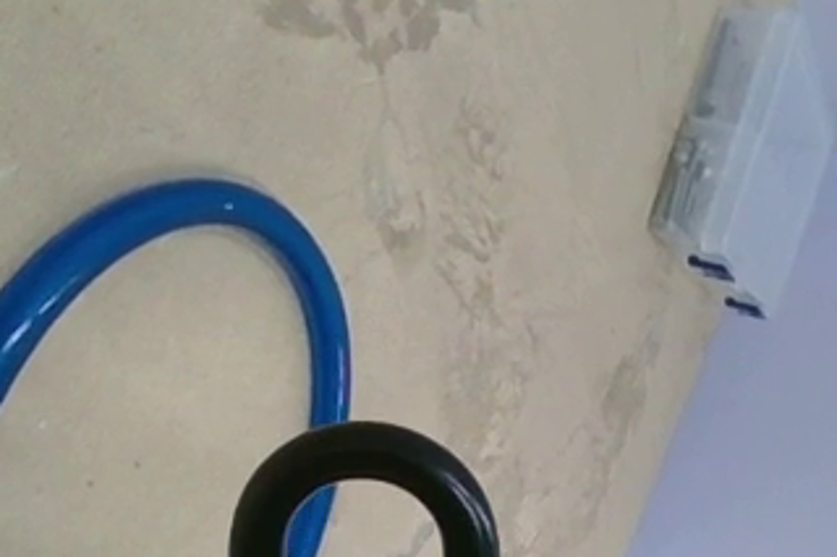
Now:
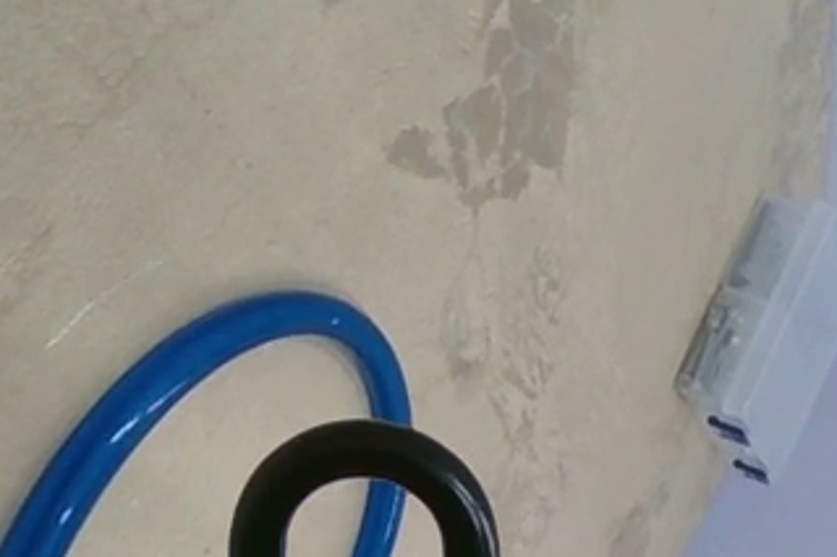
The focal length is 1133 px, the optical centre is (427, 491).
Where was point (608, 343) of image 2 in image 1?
[563, 193]
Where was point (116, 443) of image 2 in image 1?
[0, 365]
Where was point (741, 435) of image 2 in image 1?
[725, 272]
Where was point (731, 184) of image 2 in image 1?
[681, 4]
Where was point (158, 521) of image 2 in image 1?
[73, 441]
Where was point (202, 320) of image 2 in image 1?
[77, 223]
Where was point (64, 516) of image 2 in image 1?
out of view
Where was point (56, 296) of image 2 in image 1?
out of view
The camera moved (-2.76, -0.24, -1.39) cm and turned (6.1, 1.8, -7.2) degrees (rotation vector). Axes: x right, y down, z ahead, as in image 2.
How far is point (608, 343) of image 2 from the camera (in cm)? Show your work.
In image 1: (563, 193)
Lens distortion: small
Corrected for the turn = (563, 193) rotated by (-6.1, -1.8, 7.2) degrees = (552, 336)
Parallax in x = 552 − 608 = -56 px
Pixels from centre = 552 − 427 = 125 px
Depth = (focal length × move right − pixels from centre × move ahead) ÷ parallax = (1133 × (-2.76) − 125 × (-1.39)) ÷ (-56) = (-3127.08 − (-173.75)) ÷ (-56) = -2953.33 ÷ (-56) = 52.7 cm
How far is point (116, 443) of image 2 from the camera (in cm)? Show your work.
In image 1: (0, 365)
Lens distortion: small
Corrected for the turn = (0, 365) rotated by (-6.1, -1.8, 7.2) degrees = (-25, 430)
Parallax in x = -25 − 116 = -141 px
Pixels from centre = -25 − 427 = -452 px
Depth = (focal length × move right − pixels from centre × move ahead) ÷ parallax = (1133 × (-2.76) − (-452) × (-1.39)) ÷ (-141) = (-3127.08 − 628.28) ÷ (-141) = -3755.36 ÷ (-141) = 26.6 cm
